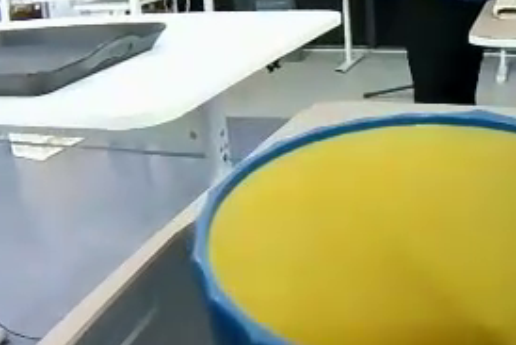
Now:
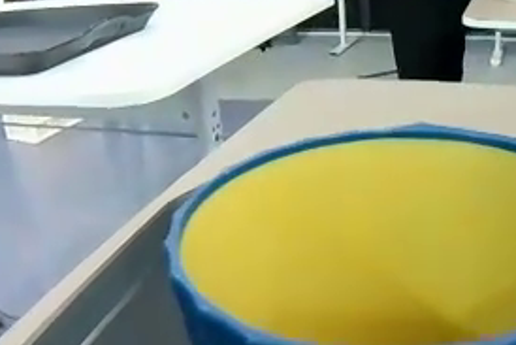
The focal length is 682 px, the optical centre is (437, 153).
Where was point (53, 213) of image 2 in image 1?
[59, 230]
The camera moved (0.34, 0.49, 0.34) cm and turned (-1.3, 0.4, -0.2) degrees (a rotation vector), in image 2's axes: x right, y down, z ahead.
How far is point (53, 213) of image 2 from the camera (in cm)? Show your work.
Match in image 1: (59, 230)
Lens distortion: too large to triangulate
Depth: about 213.3 cm
